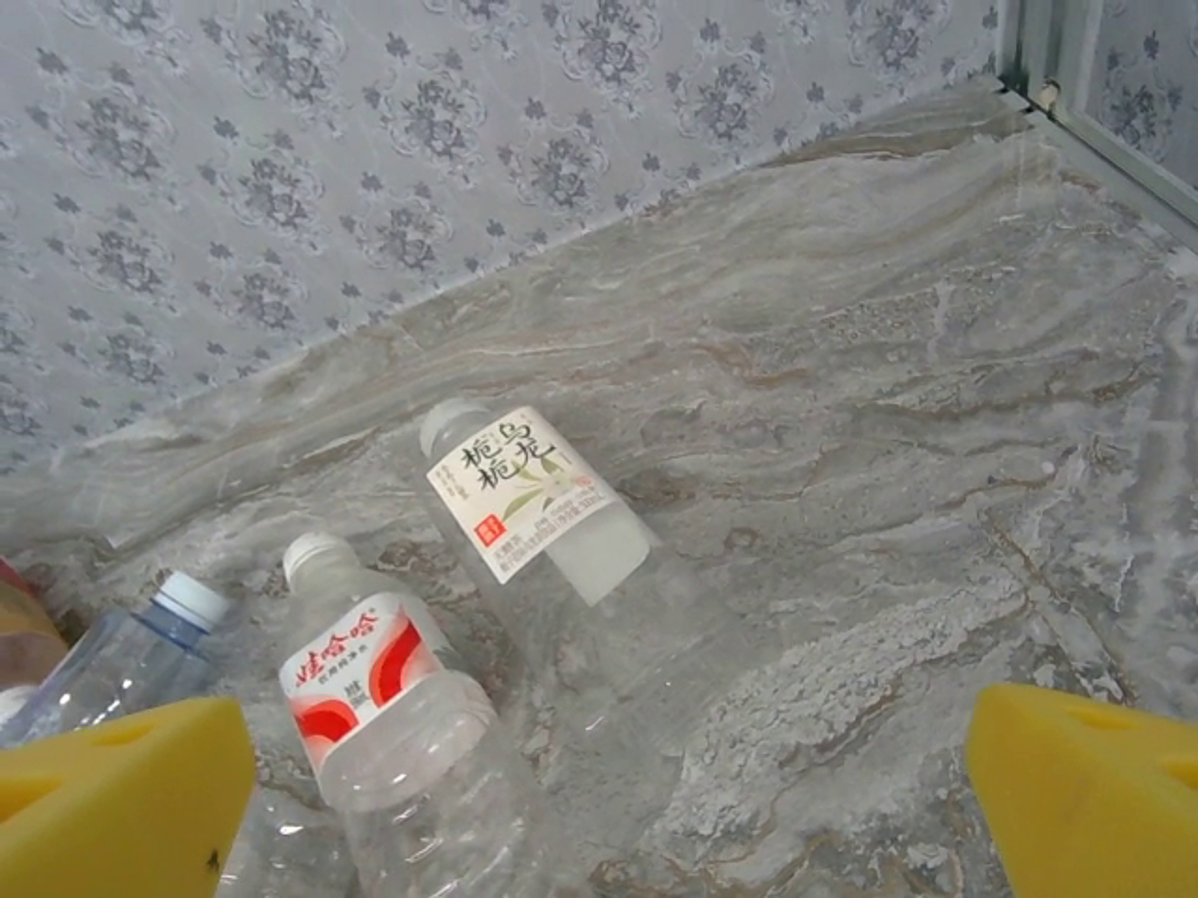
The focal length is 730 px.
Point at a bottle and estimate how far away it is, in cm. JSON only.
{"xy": [418, 767], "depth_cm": 27.0}
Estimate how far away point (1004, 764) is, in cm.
8.6
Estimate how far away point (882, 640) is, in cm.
26.9
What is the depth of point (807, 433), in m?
0.336
